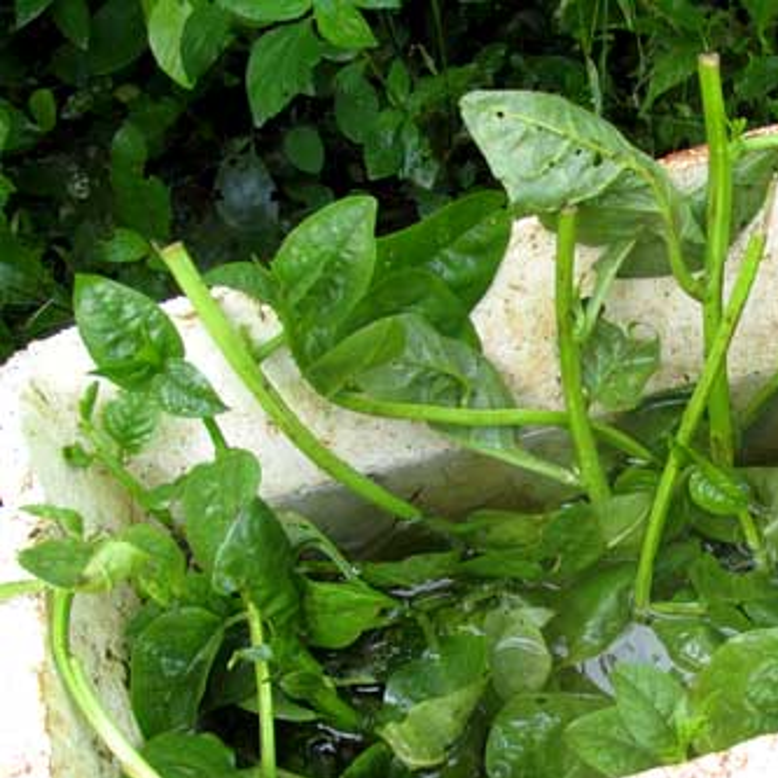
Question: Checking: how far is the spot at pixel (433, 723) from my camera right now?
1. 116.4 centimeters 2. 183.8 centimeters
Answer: 1

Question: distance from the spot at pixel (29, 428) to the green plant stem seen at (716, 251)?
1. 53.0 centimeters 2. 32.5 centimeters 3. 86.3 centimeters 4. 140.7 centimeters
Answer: 2

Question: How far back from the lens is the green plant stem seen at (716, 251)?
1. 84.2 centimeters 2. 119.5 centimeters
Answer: 2

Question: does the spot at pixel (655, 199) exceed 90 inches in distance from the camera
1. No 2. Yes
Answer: 1

